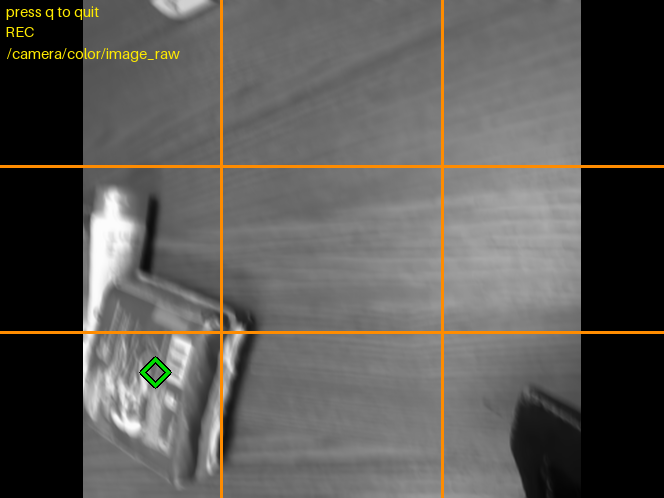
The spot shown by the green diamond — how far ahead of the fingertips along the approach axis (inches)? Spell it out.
Eight inches
